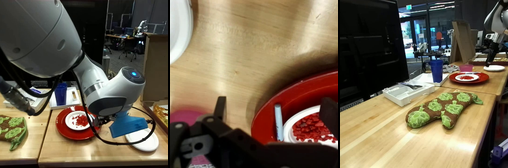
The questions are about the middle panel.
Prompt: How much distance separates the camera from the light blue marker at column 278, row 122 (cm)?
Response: Roughly 25.4 cm.

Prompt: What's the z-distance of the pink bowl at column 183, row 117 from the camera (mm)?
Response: It's 266 mm away.

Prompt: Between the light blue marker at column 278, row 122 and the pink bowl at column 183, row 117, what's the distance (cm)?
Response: That's roughly 14.9 cm.

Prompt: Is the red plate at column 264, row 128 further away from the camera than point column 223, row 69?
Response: Yep.

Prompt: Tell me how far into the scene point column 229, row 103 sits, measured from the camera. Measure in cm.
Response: Approximately 26.8 cm.

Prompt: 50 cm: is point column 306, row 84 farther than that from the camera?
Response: Nope.

